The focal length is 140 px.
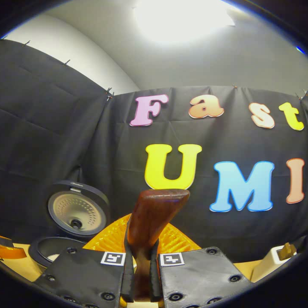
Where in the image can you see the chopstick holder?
(272, 260)

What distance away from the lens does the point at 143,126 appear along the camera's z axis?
37.07 inches

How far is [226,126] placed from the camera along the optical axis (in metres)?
0.755

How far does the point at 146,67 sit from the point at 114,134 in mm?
1774

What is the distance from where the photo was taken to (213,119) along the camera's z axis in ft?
2.625

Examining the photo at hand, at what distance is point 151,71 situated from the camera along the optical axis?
6.481 feet

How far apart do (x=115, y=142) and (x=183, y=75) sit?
190.1cm

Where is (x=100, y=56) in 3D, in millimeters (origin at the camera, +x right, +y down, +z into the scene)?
(-763, -1680, 1441)

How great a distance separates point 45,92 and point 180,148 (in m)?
1.132

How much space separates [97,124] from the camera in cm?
101.8

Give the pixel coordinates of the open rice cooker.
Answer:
(60, 244)

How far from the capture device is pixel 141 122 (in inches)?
37.66

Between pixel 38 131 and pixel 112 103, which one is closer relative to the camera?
pixel 38 131

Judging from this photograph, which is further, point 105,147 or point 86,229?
point 105,147

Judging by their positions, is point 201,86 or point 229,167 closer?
point 229,167

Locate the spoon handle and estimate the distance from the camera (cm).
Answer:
(152, 218), 7.5 cm

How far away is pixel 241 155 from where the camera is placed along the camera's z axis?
0.656 m

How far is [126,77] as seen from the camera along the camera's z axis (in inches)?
82.85

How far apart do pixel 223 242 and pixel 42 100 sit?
1589 mm

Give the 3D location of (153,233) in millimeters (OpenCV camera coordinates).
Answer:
(0, 60, 77)
